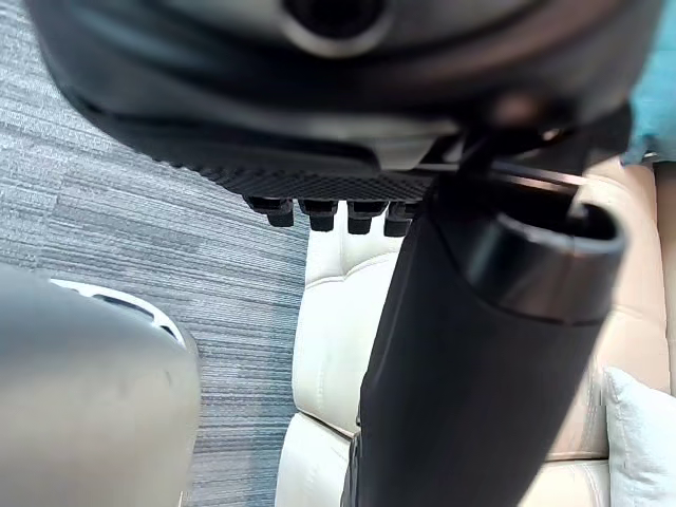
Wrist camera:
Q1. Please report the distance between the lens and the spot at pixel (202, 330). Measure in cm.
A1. 57.9

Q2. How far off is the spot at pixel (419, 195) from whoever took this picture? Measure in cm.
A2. 6.7

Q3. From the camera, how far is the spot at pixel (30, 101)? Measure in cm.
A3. 48.9

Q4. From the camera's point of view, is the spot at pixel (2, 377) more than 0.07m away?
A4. Yes.

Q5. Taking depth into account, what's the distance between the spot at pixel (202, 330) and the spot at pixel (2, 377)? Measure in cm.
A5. 48.5

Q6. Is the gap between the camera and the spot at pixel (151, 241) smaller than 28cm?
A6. No.

